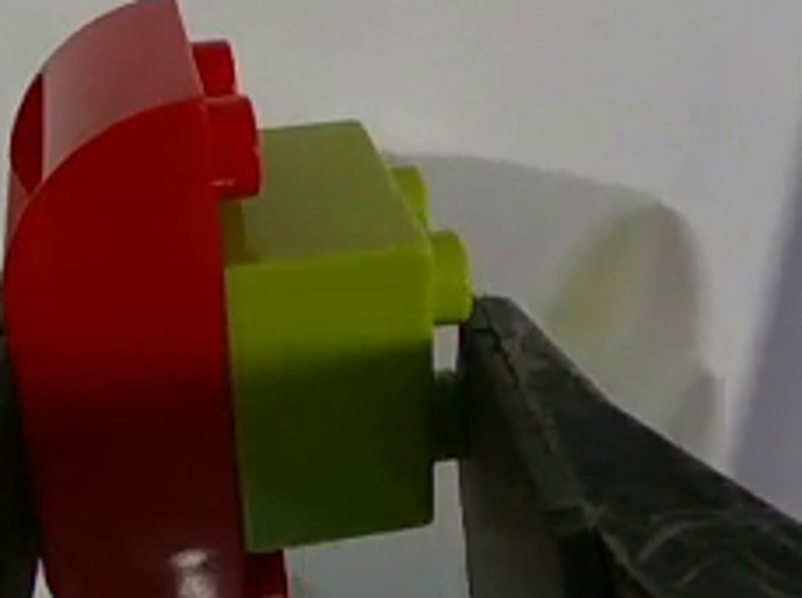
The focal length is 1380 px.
If this photo were printed on clear film and viewed from the back, would the curved red plastic brick seen at column 127, row 148 be on the right or left of the lime studded brick seen at column 344, row 281? -> right
If this image were shown on a transparent display and viewed from its back, is the curved red plastic brick seen at column 127, row 148 to the left or right of the lime studded brick seen at column 344, row 281? -> right
